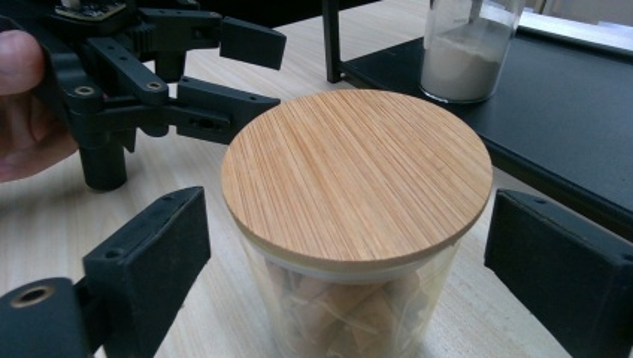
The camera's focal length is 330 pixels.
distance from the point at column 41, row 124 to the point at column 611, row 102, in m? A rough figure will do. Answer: 0.39 metres
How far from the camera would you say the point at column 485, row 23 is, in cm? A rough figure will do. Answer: 23 centimetres
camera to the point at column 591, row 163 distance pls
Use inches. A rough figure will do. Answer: 7 inches
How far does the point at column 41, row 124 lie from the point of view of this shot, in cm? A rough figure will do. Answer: 20 centimetres
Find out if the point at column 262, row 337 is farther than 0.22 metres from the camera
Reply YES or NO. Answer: NO
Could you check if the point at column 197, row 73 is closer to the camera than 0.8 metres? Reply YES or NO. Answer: YES
